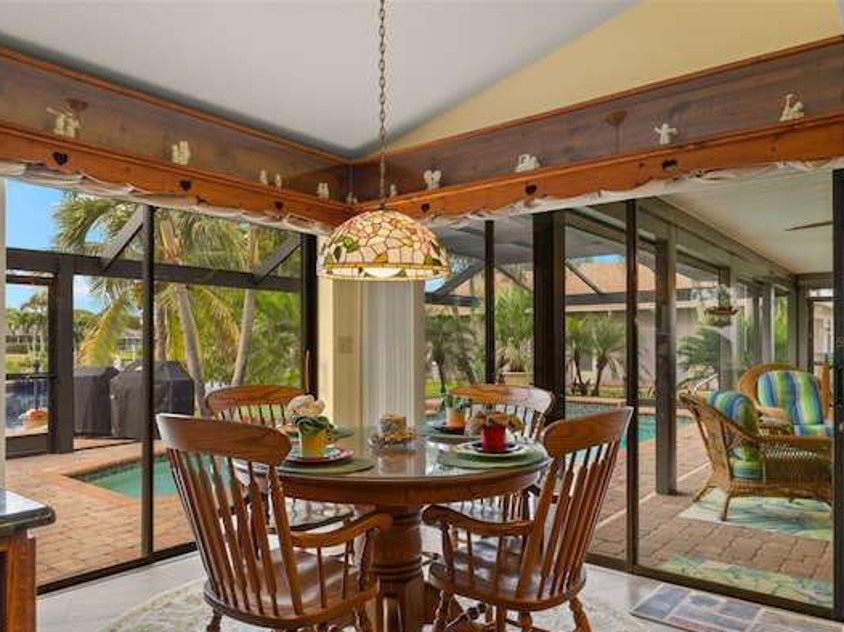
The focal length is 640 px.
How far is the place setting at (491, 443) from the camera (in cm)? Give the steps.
Opposite edges: (437, 457), (544, 451)
Actual size ~ 38.4 cm
Size in pixels = sqrt((544 - 437)**2 + (457 - 451)**2) = 107 px
Distance from the camera = focal length * actual size / size in pixels = 640 * 38.4 / 107 = 229.7 cm
